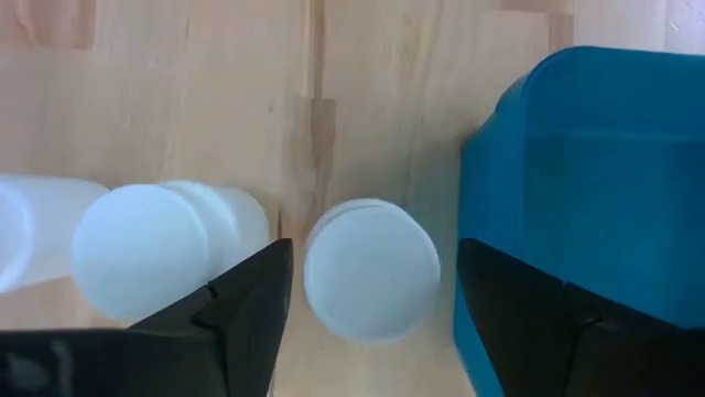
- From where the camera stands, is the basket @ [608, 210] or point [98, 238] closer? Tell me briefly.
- Should be point [98, 238].
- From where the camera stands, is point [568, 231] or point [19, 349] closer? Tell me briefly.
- Should be point [19, 349].
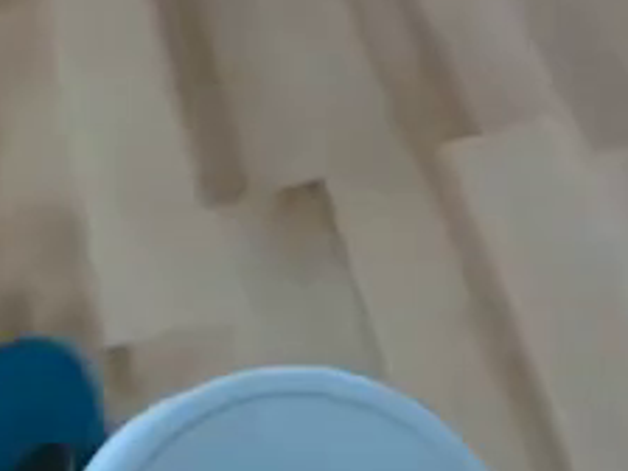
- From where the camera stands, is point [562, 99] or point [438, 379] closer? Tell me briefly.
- Should be point [438, 379].
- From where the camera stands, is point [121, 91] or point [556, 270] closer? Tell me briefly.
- Should be point [556, 270].
